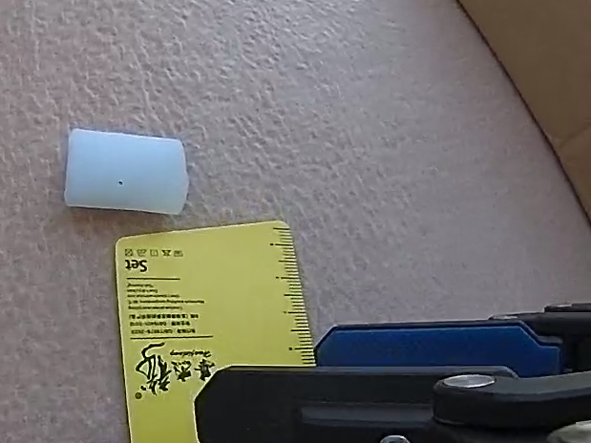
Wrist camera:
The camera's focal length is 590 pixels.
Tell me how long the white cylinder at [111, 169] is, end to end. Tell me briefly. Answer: The maximum extent of the white cylinder at [111, 169] is roughly 3.0 centimetres.
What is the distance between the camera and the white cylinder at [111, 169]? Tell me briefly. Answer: The distance between the lens and the white cylinder at [111, 169] is 13.7 centimetres.
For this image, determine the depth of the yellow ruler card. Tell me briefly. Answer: The distance from the camera to the yellow ruler card is 14.6 centimetres.
